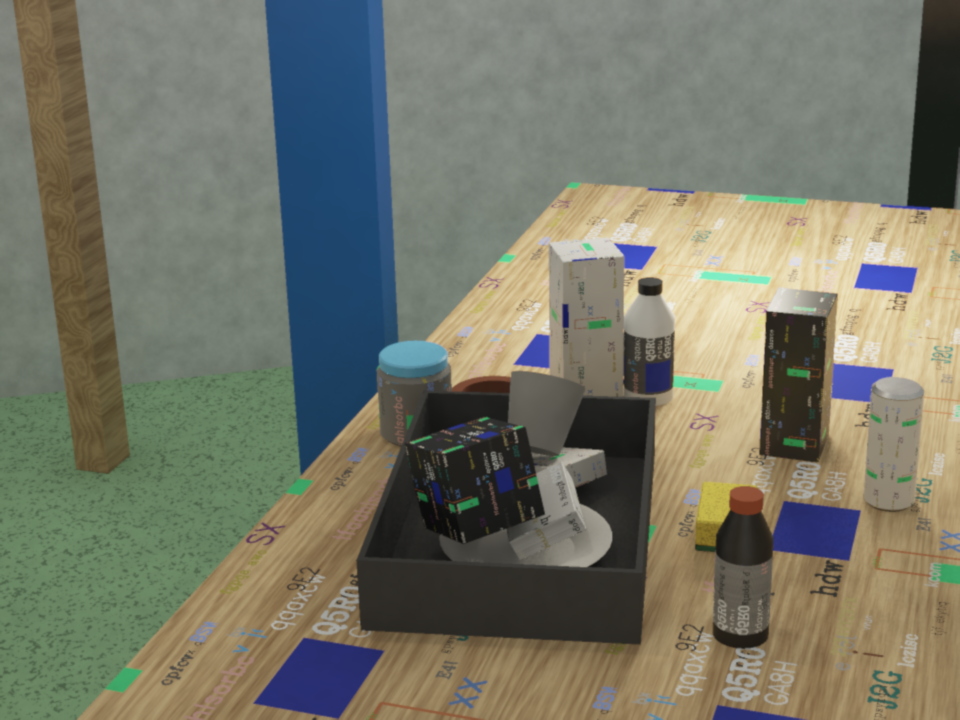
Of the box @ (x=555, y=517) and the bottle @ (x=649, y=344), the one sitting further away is the bottle.
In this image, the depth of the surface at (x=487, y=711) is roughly 1.40 m.
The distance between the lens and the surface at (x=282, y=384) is 4.29 m.
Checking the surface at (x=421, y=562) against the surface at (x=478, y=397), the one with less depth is the surface at (x=421, y=562).
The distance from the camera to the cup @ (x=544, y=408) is 1.71 m.
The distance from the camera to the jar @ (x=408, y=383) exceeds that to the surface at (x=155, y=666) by 0.36 m.
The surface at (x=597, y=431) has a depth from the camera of 1.83 m.
